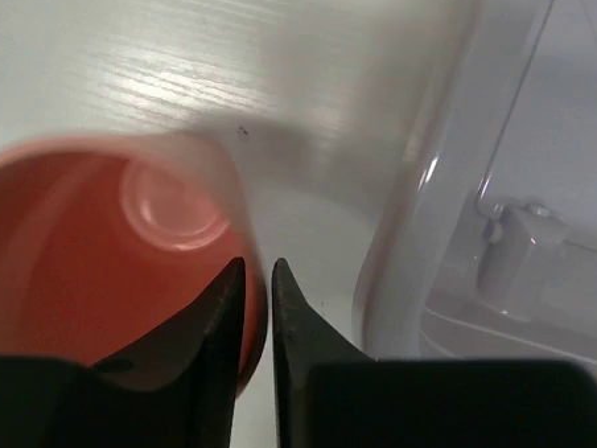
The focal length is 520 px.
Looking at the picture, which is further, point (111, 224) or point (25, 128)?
point (25, 128)

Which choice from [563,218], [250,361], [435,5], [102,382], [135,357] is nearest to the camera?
[102,382]

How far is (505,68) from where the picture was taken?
0.432ft

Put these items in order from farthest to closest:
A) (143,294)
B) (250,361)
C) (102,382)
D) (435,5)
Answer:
(435,5)
(143,294)
(250,361)
(102,382)

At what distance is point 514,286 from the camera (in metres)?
0.25

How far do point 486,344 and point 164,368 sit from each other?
235 mm

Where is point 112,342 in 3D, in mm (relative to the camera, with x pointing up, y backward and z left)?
(-39, -167, 60)

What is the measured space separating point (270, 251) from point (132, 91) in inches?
3.97

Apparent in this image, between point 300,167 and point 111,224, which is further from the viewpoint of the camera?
point 300,167

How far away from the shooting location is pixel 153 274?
0.683 feet

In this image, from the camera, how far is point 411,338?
15.1 centimetres

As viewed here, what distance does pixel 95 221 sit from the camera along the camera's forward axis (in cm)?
19.6

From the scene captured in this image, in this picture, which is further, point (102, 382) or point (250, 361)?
point (250, 361)

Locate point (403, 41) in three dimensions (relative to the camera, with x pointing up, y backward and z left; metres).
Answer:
(0.083, -0.236, -0.048)

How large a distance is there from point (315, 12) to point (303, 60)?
0.070 ft

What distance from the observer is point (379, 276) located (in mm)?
144

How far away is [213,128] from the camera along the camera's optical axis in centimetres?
24.3

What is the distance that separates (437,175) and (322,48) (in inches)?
4.77

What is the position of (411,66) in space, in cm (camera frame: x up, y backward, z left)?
(7.2, -23.9, -5.2)

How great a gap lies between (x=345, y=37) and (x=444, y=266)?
12.0 cm

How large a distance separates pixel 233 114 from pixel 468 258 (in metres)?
0.13

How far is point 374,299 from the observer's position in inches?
5.70

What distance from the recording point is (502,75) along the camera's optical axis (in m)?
0.13
